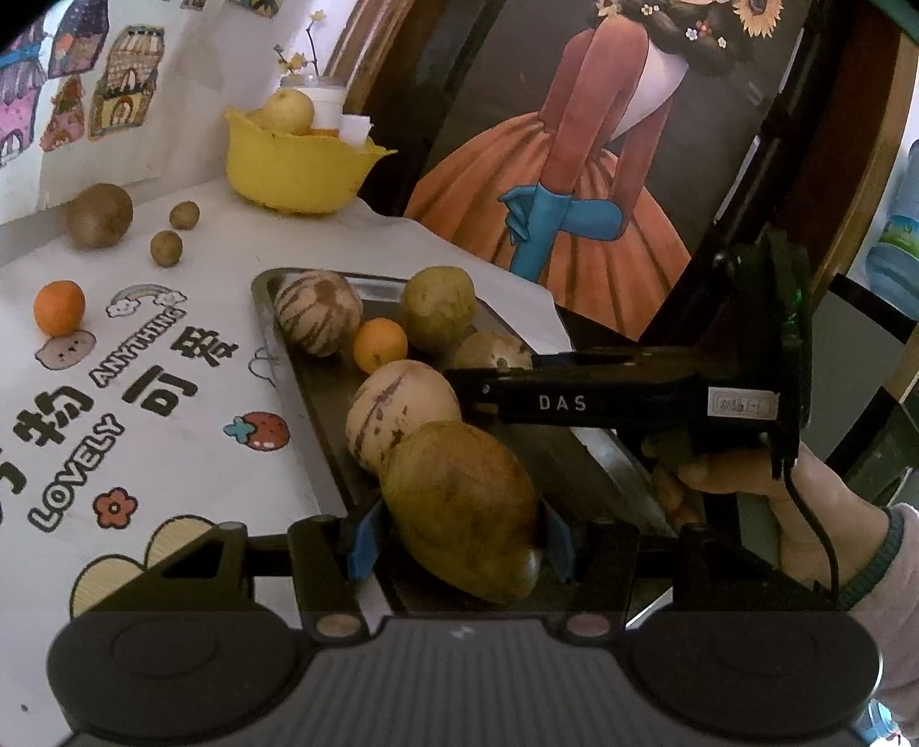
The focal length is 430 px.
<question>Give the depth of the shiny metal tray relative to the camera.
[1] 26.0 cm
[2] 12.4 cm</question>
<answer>[1]</answer>
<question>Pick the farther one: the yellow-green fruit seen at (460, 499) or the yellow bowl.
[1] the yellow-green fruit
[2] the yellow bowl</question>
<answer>[2]</answer>
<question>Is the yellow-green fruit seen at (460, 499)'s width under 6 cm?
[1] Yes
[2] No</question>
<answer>[1]</answer>
